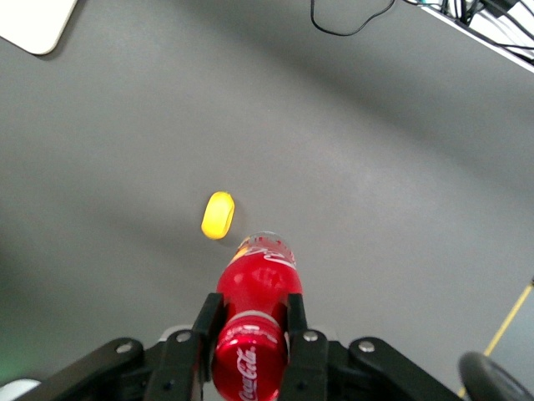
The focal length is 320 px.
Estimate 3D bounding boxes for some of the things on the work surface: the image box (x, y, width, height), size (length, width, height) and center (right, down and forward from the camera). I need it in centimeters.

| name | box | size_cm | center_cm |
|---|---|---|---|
| yellow plastic object | [201, 191, 33, 49] | [7.9, 4.5, 4.7] | [-8.0, 2.5, 55.1] |

